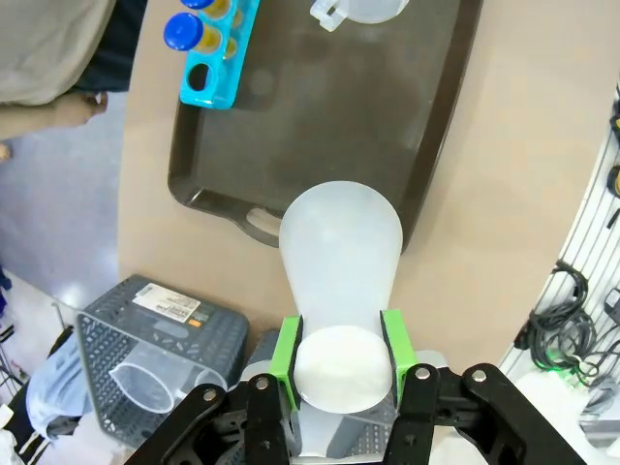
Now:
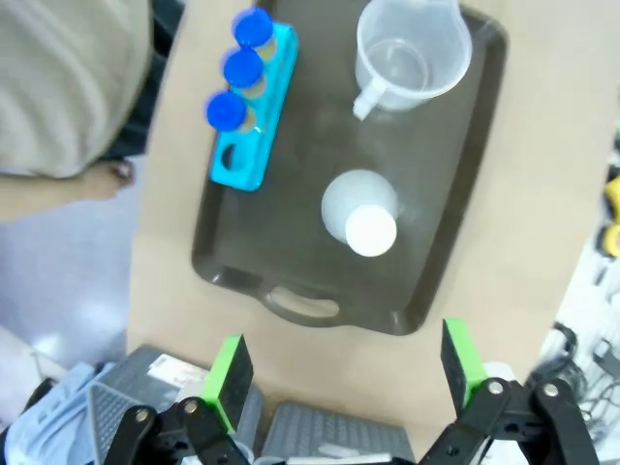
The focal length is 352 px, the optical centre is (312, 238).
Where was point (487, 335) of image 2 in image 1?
[482, 267]
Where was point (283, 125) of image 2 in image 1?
[254, 44]
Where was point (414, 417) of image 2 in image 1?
hidden
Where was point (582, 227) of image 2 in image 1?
[587, 156]
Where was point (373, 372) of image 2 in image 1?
hidden
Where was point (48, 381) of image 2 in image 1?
[70, 328]
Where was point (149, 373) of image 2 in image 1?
[134, 301]
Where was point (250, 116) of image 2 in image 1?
[208, 34]
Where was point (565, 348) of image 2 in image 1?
[573, 293]
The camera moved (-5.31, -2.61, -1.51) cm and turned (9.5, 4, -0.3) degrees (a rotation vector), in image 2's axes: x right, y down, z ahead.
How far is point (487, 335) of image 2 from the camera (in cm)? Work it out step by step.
Match in image 1: (482, 267)
Lens distortion: too large to triangulate
Depth: about 42.7 cm
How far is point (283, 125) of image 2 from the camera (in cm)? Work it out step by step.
Match in image 1: (254, 44)
Lens distortion: too large to triangulate
Depth: about 37.8 cm
